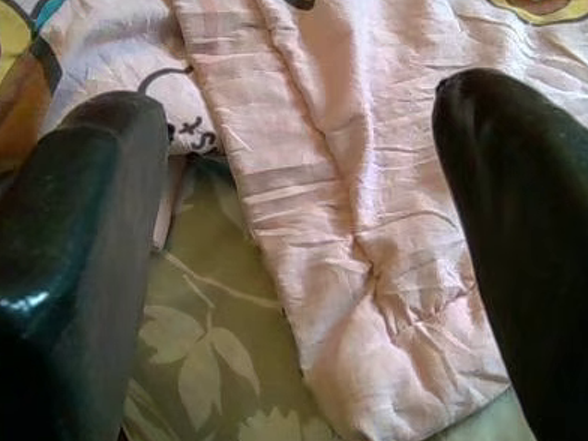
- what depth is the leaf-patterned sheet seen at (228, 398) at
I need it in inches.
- Roughly 9.2 inches from the viewpoint.
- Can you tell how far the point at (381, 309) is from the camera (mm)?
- Around 217 millimetres.
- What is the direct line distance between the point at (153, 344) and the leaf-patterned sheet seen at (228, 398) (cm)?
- Straight line: 4.2 centimetres.
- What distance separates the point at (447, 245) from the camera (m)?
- 0.227 metres, roughly.
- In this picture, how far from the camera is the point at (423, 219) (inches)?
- 9.1 inches, roughly.
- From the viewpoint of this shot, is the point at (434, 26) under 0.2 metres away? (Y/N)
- N
